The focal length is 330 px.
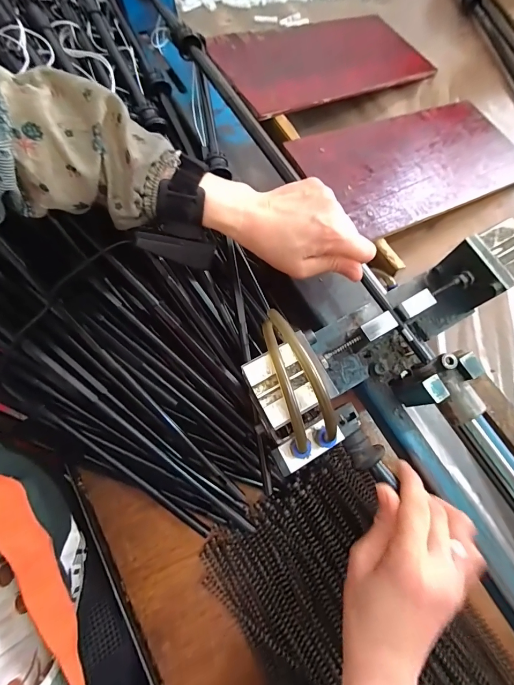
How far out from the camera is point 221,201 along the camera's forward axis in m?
0.260

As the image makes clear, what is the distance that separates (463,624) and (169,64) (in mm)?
738

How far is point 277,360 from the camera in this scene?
0.249 metres

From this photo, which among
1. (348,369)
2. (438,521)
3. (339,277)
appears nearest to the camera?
(438,521)

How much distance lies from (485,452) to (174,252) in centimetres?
33.7

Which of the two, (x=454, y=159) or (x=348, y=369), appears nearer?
(x=348, y=369)

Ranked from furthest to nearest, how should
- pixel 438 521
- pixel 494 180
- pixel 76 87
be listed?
pixel 494 180 > pixel 438 521 > pixel 76 87

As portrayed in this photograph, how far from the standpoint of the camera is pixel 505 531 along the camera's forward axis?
0.355 m

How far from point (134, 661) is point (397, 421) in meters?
0.332

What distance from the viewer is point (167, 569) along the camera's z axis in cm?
36.0

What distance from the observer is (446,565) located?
23.7cm

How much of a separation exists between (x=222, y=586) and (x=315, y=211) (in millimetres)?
362

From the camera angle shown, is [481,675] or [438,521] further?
[481,675]

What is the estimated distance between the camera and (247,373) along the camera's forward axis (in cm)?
24.8

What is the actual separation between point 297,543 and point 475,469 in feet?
0.709

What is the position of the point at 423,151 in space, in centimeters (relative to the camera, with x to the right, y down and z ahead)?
(23.3, -26.8, 43.0)

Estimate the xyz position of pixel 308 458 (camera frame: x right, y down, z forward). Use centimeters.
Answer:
(4.2, 8.7, 26.5)

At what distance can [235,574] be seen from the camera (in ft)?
1.138

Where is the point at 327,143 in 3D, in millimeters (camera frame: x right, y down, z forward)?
(92, -258, 403)

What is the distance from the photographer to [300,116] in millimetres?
491

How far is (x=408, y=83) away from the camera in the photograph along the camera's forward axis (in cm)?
50.0

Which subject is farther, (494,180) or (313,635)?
(494,180)

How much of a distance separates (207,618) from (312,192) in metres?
0.415
